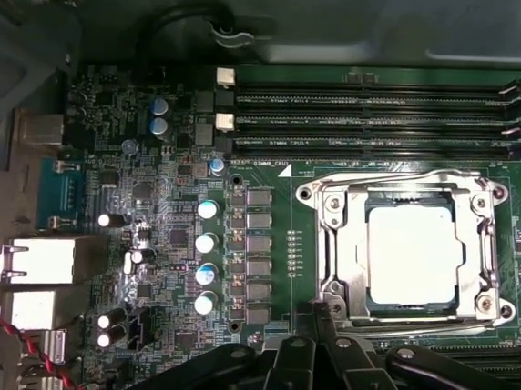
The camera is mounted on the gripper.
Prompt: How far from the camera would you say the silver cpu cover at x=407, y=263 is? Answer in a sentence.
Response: The distance between the lens and the silver cpu cover at x=407, y=263 is 0.16 m.

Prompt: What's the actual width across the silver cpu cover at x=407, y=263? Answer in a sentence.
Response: The span of the silver cpu cover at x=407, y=263 from edge to edge is 0.08 m.

